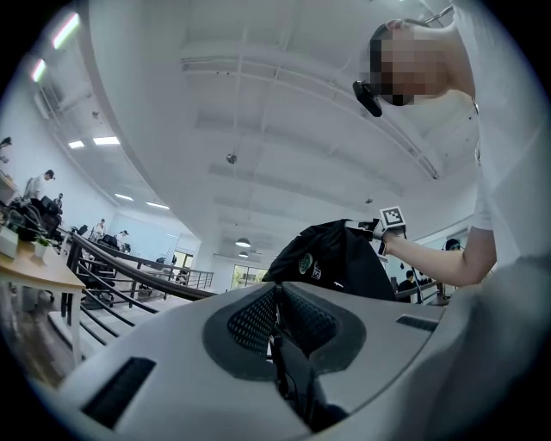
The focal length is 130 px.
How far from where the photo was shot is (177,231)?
482.6cm

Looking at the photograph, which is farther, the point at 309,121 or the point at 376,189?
the point at 376,189

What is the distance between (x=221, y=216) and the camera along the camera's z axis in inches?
217.04

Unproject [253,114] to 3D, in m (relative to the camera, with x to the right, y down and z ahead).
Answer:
(-0.416, -1.884, 1.942)

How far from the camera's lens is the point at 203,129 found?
207.9 centimetres

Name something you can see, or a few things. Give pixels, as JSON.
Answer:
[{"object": "round green badge", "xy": [306, 266]}]

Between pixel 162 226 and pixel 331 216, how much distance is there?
7.089 m

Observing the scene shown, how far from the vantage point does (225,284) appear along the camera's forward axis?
20.862 feet

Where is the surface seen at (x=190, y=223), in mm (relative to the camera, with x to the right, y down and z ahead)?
(-2597, 125, 3521)

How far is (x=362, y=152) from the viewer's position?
7.512 ft

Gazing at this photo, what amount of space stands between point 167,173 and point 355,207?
17.192 feet

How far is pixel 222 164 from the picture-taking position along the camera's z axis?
3.162 meters

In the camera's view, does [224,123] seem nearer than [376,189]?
Yes

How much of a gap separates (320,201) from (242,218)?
3.266 meters

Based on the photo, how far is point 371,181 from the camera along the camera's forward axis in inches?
114.21

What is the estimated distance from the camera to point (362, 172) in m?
2.715

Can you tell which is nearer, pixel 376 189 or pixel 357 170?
pixel 357 170

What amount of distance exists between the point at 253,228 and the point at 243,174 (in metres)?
3.170
